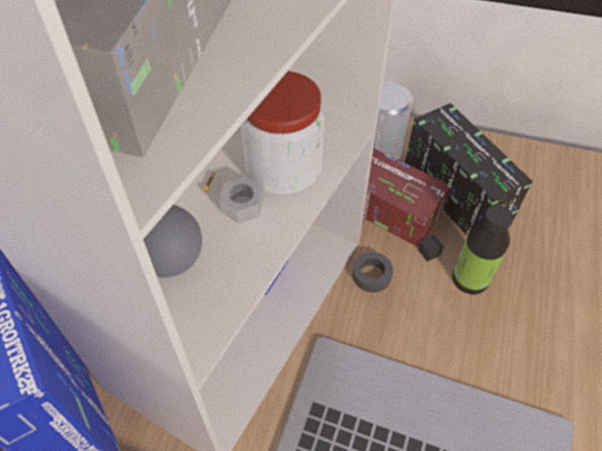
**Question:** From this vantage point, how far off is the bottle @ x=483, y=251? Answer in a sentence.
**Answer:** The bottle @ x=483, y=251 sits about 28.6 inches away.

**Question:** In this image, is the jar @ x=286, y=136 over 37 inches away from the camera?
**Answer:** No

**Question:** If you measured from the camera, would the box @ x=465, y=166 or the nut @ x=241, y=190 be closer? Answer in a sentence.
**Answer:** The nut sits closer.

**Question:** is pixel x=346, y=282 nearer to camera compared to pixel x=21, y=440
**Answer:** No

